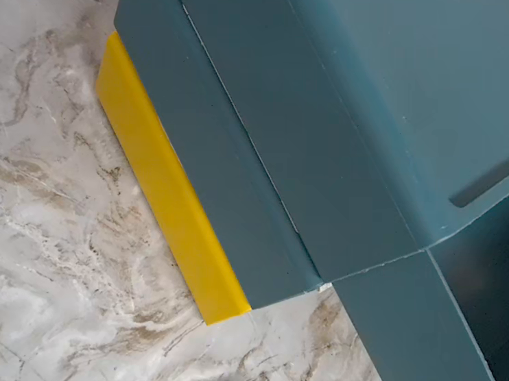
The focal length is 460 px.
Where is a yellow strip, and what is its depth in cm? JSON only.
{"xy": [179, 212], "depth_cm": 32.5}
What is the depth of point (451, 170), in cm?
18.1
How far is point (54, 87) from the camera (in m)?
0.370
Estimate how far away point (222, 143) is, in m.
0.252
